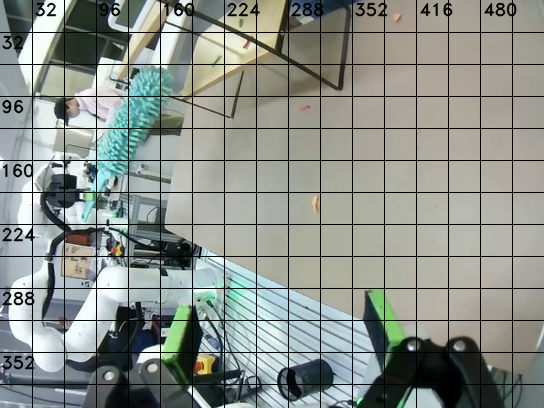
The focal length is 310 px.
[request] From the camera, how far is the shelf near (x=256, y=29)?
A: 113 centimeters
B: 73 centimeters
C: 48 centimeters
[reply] C
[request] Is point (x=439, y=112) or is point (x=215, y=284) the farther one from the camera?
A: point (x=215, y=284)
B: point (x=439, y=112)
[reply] A
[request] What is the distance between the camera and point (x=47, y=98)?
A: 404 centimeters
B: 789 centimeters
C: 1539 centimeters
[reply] A
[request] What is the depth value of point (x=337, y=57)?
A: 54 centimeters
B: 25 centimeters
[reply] A
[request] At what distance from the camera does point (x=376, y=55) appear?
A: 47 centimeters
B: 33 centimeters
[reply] A
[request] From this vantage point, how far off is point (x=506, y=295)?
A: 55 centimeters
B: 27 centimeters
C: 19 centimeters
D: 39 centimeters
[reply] B
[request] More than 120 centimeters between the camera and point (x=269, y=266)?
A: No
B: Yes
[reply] A
